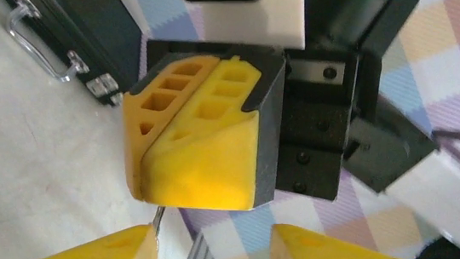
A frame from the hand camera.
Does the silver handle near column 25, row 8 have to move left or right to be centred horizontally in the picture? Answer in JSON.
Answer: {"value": "right"}
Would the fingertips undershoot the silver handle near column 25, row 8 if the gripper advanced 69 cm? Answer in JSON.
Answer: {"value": false}
